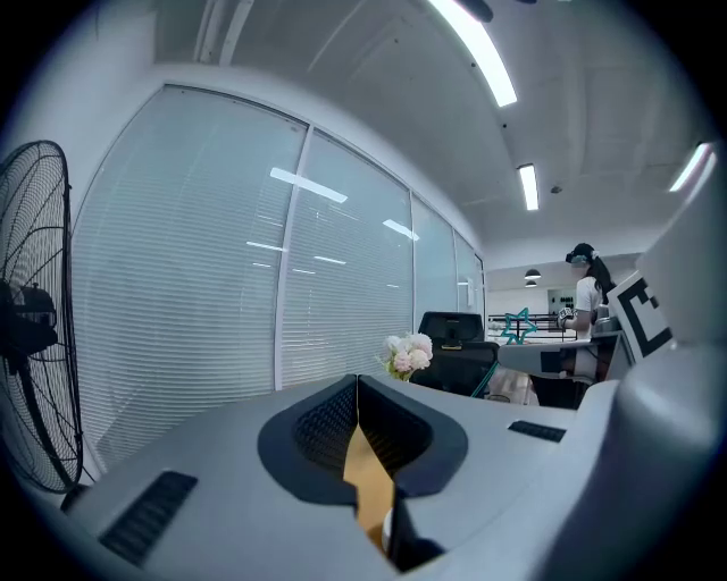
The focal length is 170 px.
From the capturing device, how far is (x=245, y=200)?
0.685 meters

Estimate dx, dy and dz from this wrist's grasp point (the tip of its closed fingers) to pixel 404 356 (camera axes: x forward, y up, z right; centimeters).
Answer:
(24.2, -8.9, 8.3)

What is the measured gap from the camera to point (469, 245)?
2973 millimetres

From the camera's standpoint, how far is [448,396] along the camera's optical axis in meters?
0.074

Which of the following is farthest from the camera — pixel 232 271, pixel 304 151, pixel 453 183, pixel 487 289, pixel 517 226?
pixel 487 289

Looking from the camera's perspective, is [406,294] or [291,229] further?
[406,294]

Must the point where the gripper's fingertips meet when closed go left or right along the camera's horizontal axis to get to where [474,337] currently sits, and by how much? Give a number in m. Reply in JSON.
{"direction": "right", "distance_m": 0.566}

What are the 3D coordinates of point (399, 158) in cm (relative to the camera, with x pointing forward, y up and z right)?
(162.0, 149.4, 40.7)

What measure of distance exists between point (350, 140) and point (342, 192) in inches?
23.40

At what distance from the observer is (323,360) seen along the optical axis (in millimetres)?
895

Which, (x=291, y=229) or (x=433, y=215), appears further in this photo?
(x=433, y=215)

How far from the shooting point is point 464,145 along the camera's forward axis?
193.6 centimetres

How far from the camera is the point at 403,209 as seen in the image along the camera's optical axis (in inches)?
60.37

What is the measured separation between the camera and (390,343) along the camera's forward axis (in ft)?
1.337

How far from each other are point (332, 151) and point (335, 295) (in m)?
1.046

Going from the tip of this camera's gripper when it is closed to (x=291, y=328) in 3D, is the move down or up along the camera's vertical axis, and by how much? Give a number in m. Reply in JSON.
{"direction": "down", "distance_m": 0.131}

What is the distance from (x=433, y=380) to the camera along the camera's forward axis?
892 mm

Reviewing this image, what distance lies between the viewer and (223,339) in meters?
0.600

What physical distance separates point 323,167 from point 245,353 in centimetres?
117.4

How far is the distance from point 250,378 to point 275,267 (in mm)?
538

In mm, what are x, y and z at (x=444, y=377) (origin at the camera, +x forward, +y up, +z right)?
(855, -486, 460)

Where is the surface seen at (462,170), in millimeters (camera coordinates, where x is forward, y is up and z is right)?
(2390, 2115, 1749)

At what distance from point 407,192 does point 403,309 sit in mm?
1215

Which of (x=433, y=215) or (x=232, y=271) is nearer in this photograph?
(x=232, y=271)

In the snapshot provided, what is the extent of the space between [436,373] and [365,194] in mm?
1314

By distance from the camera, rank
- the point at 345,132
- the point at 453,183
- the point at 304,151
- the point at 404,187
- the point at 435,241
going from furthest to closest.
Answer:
1. the point at 453,183
2. the point at 435,241
3. the point at 404,187
4. the point at 345,132
5. the point at 304,151

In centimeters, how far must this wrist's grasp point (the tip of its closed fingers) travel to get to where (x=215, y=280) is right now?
80.7
